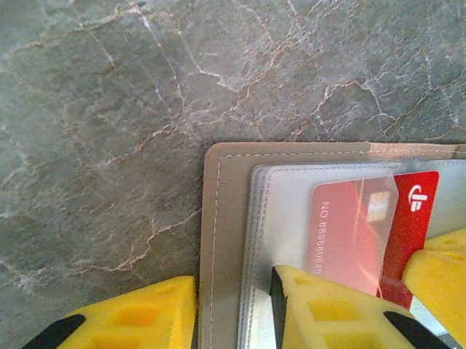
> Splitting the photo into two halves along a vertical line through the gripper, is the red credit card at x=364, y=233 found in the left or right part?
Right.
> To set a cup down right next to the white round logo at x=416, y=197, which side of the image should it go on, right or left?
Right.
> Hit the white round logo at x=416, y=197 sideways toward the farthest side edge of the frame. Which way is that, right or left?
Left.
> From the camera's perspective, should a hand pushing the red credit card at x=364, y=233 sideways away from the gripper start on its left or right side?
Left.
